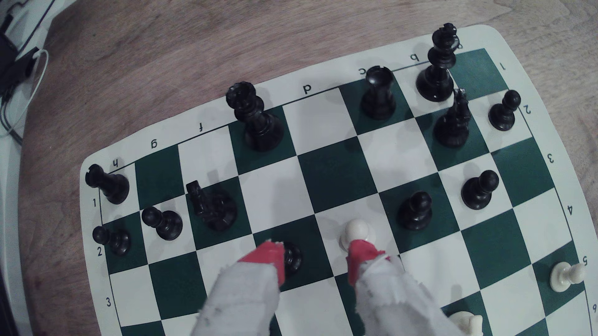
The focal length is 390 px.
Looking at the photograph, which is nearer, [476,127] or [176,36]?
[476,127]

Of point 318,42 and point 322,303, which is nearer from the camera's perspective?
point 322,303

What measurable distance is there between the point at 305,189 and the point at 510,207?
0.123m

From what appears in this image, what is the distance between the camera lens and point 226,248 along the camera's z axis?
0.702ft

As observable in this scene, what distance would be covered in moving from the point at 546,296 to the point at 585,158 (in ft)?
0.329

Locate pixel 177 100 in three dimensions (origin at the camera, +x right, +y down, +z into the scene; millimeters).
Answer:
(-97, -53, 254)

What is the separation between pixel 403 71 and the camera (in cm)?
23.6

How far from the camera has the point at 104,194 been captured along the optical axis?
0.738 feet

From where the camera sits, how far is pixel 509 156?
0.681 feet

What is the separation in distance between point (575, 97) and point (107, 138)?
1.169 feet

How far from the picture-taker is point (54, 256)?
0.230m

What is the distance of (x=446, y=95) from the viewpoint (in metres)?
0.221

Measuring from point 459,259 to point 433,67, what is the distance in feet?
0.366

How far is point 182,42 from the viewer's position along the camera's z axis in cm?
27.3

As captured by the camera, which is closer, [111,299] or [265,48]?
[111,299]

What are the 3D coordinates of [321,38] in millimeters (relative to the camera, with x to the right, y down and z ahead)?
(5, -96, 254)

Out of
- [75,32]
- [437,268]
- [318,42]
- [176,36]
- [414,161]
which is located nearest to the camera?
[437,268]

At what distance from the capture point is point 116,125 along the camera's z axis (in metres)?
0.256

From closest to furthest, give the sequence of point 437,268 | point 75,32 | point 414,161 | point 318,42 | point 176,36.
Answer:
point 437,268
point 414,161
point 318,42
point 176,36
point 75,32

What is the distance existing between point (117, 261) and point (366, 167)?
173 mm

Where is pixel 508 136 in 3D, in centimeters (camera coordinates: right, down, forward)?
(12.2, -2.5, 21.2)

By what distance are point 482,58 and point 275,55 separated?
0.146m

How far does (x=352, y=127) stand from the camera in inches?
8.95
